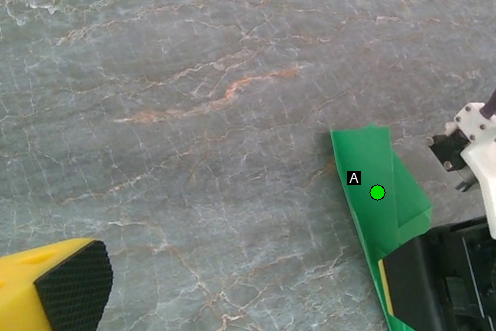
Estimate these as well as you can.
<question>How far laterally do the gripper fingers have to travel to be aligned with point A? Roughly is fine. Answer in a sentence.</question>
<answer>The side offset from the fingertips to point A works out to 66 millimeters to the right.</answer>
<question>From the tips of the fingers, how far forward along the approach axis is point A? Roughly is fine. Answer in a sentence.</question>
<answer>The forward distance from the fingertips along the gripper's pointing direction to point A is 211 millimeters.</answer>
